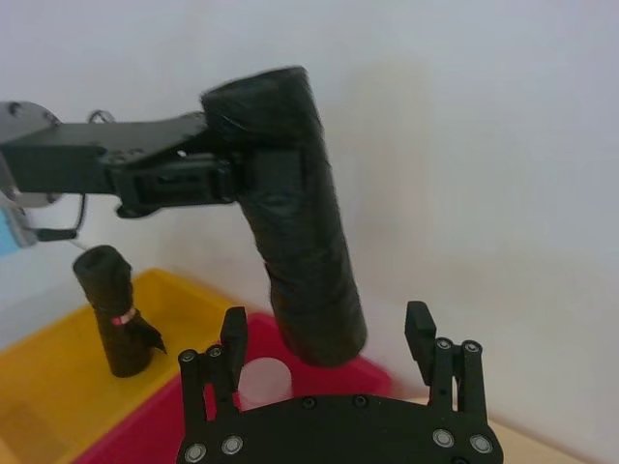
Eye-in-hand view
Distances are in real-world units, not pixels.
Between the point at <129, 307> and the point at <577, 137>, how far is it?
around 425 millimeters
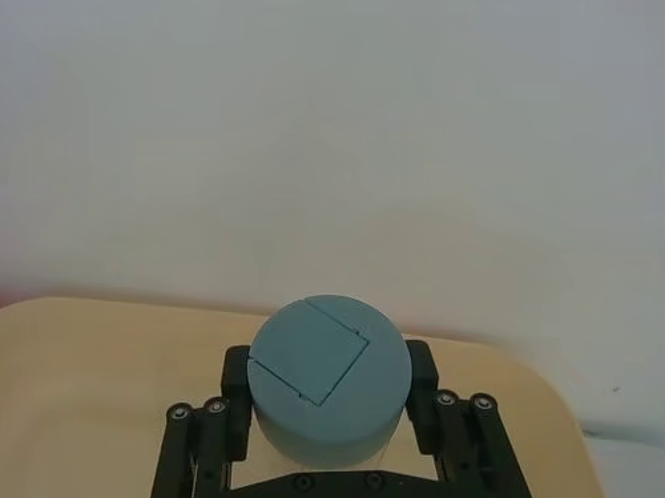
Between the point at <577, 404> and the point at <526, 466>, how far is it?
around 71 millimeters
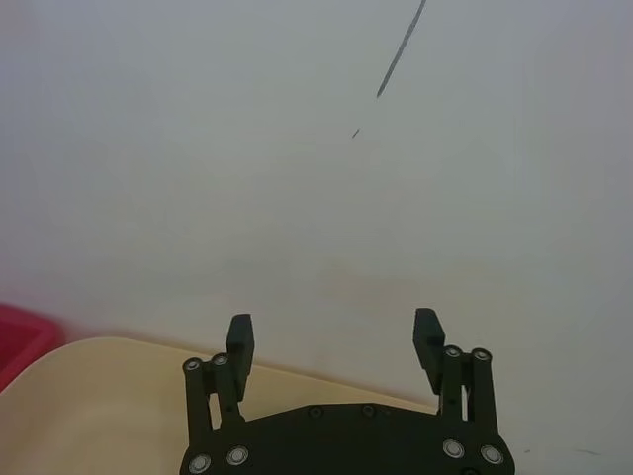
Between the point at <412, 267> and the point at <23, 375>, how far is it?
around 280 millimeters
